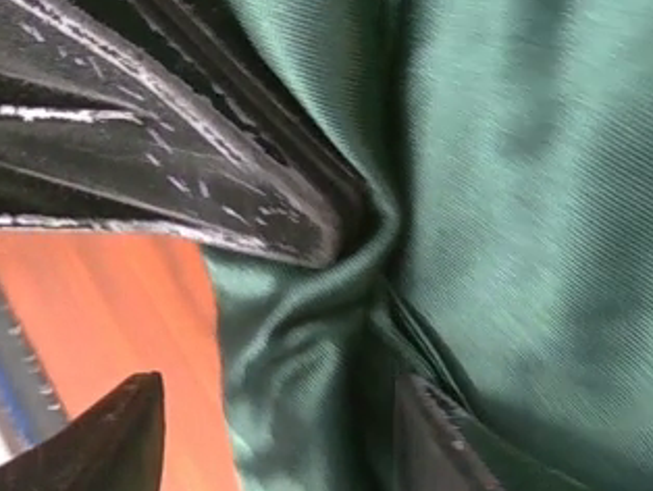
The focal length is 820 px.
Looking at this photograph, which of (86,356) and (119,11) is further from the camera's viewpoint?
(86,356)

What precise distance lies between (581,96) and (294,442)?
7.6 centimetres

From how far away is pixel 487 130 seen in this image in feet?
0.395

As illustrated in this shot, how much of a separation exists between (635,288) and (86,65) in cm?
8.1

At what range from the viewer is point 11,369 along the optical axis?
1.239 feet

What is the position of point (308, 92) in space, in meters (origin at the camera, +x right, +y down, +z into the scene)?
(-0.003, -0.023, 0.124)

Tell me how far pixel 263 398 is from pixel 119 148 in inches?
2.04

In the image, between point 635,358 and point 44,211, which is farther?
point 44,211

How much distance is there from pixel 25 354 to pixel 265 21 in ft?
0.901

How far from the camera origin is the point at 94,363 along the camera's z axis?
0.949 ft

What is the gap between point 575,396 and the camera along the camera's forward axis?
124 millimetres

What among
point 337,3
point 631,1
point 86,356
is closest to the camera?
point 631,1

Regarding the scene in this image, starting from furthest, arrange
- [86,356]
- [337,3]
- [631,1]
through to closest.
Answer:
[86,356]
[337,3]
[631,1]

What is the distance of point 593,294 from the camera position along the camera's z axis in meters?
0.115

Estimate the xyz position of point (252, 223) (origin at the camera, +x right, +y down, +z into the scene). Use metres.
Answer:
(-0.012, -0.003, 0.129)

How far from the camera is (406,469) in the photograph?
0.129 m

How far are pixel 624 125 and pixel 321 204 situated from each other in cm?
4.4

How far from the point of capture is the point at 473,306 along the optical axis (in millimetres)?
134

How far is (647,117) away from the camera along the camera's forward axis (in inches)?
3.99

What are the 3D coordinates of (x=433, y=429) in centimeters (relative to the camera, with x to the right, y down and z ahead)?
(1.5, 2.5, 11.2)

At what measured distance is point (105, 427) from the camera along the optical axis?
0.366ft

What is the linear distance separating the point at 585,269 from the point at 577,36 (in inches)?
1.24

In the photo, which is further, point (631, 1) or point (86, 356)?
point (86, 356)
